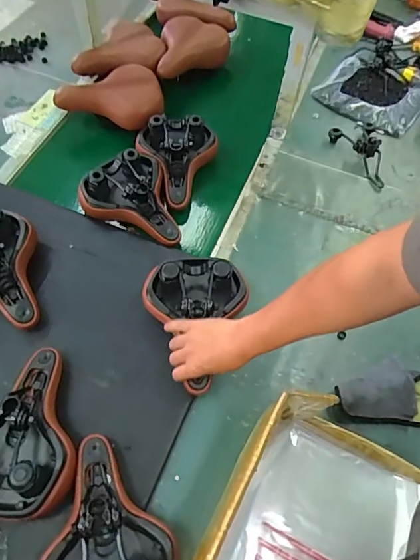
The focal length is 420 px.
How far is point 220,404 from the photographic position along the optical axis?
0.740 m

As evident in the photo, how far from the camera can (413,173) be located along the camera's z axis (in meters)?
1.006

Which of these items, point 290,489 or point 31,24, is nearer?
point 290,489

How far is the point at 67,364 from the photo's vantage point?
0.741 metres

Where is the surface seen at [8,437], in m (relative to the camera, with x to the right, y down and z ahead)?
(-0.312, 0.243, 0.646)

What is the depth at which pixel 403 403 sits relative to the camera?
2.342 feet

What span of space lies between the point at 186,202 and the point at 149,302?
286 mm

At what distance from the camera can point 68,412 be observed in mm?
699

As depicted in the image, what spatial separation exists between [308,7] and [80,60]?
0.582 meters

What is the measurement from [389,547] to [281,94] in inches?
36.46

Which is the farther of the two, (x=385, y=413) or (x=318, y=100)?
(x=318, y=100)

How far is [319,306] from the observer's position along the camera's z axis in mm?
495

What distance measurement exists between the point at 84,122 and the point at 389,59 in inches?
35.13

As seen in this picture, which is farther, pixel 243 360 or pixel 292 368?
pixel 292 368

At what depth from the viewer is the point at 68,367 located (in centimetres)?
73.6

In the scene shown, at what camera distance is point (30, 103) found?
1125mm

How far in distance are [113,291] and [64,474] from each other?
1.122 feet

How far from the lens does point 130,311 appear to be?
81.6 cm

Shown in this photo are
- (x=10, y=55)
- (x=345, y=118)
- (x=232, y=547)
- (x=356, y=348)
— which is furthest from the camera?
(x=10, y=55)

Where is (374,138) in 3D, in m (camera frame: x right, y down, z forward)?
(0.396, -0.340, 1.005)

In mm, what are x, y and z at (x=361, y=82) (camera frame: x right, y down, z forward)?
(409, -535, 1130)

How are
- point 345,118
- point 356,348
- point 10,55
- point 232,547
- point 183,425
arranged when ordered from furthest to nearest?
1. point 10,55
2. point 345,118
3. point 356,348
4. point 183,425
5. point 232,547

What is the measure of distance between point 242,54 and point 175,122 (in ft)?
1.647
